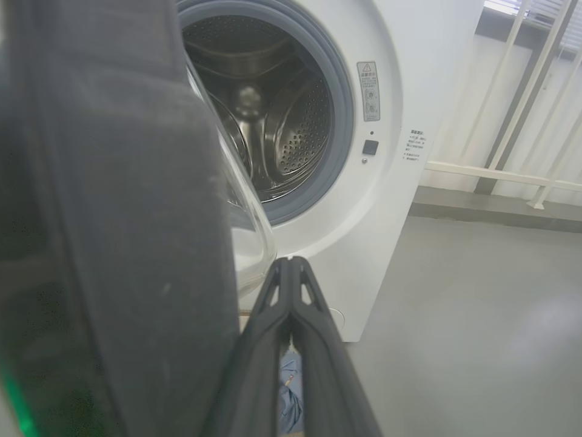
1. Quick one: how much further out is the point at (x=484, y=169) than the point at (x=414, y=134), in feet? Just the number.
3
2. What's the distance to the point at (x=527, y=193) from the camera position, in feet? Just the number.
5
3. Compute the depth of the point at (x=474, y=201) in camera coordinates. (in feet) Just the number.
5
